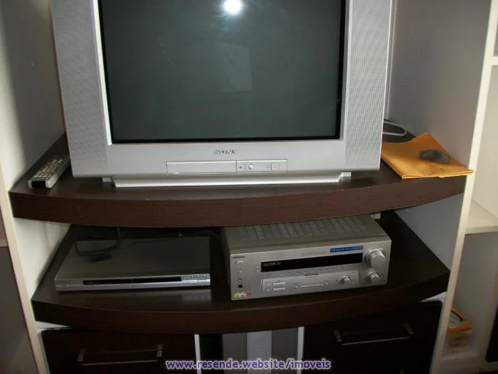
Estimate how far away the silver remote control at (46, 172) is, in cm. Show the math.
Edges: (34, 188), (68, 155)
Actual size across the view: about 12.6 cm
Apparent size = sqrt((68 - 34)^2 + (188 - 155)^2) = 47 px
Focal length: about 460 px
Distance = focal length * actual size / apparent size = 460 * 12.6 / 47 = 123.3 cm
